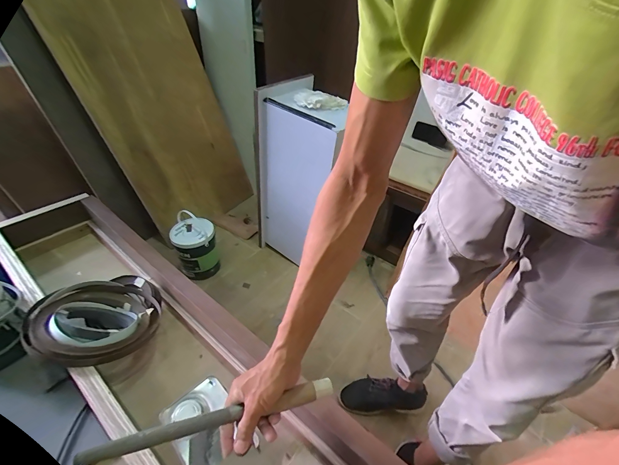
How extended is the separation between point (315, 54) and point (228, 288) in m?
1.11

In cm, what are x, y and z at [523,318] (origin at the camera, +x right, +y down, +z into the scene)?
(33.3, 13.4, 45.1)

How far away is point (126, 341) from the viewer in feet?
2.29

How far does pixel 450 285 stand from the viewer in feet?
1.79

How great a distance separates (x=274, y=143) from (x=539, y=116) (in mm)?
1005

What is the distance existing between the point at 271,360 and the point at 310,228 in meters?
0.18

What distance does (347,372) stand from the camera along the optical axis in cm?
99.8

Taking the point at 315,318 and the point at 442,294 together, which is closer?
the point at 315,318

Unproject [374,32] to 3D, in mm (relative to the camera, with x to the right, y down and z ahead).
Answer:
(55, -170, 247)

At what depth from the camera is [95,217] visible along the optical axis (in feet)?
3.68

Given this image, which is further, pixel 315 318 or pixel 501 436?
pixel 501 436

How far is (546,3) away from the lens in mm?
153

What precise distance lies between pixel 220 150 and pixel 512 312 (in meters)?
1.42

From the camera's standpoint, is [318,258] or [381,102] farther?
[318,258]

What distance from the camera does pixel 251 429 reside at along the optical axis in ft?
1.22

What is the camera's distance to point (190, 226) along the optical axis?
1181 millimetres

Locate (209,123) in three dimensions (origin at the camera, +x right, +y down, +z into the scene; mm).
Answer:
(-481, -521, 1393)

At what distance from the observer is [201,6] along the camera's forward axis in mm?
1188

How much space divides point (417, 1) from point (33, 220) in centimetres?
120.8

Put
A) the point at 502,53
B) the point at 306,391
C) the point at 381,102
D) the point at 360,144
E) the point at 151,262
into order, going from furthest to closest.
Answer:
the point at 151,262 > the point at 306,391 > the point at 360,144 > the point at 381,102 > the point at 502,53

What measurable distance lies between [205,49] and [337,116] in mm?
791

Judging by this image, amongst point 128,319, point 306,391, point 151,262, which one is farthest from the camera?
point 151,262

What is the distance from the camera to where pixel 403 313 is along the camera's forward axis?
0.62 meters
